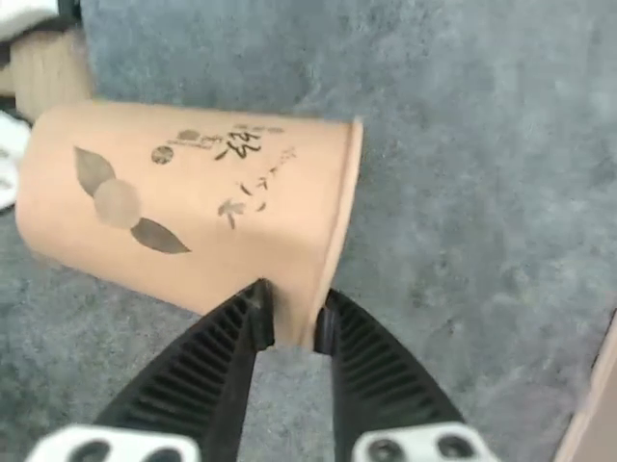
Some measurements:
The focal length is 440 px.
Q: Quick one: depth of point <67, 337>?
a. 0.190 meters b. 0.100 meters
A: a. 0.190 meters
Q: I need the actual distance from point <327, 91> to point <427, 424>, not the on-screen one.
a. 0.123 meters b. 0.202 meters c. 0.075 meters d. 0.333 meters
A: a. 0.123 meters
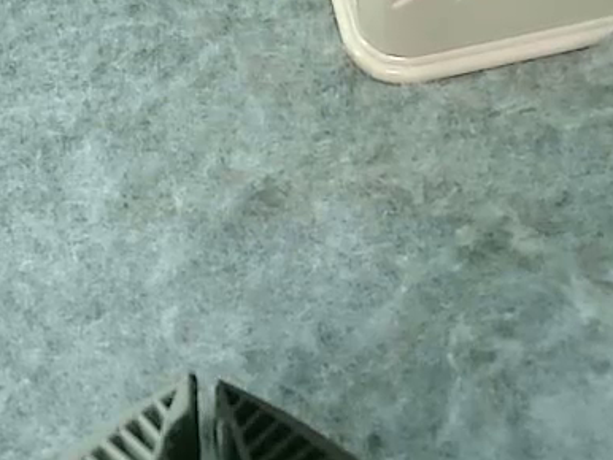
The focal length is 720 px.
Q: Quick one: depth of the basket located at <461, 27>?
a. 0.380 meters b. 0.177 meters
A: b. 0.177 meters
Q: I need the actual distance from the basket located at <461, 27> to point <610, 126>, not the on-screen one.
a. 0.077 meters b. 0.141 meters c. 0.260 meters d. 0.042 meters
A: d. 0.042 meters
